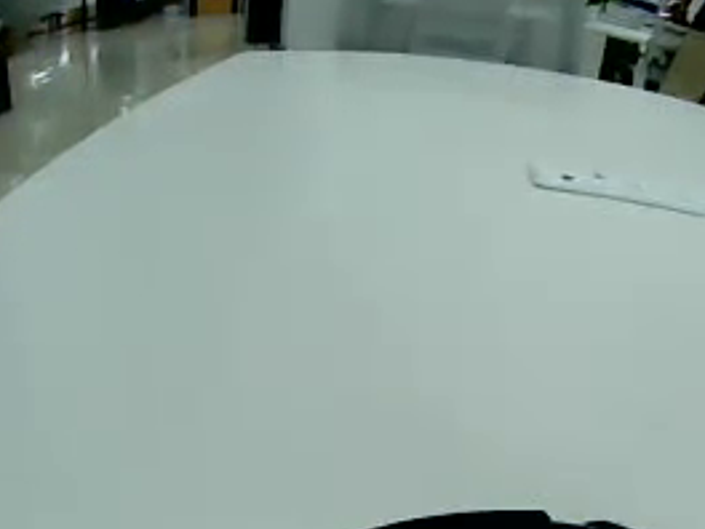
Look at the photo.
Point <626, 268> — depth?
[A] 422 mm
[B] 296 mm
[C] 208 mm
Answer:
B
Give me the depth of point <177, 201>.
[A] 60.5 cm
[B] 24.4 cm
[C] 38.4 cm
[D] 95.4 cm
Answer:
C
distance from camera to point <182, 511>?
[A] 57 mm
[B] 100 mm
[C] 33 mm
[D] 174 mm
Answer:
D
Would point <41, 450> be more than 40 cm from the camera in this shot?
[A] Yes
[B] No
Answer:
B
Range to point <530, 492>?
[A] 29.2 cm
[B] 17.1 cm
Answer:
B
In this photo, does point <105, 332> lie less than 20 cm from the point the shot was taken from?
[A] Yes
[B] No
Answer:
B
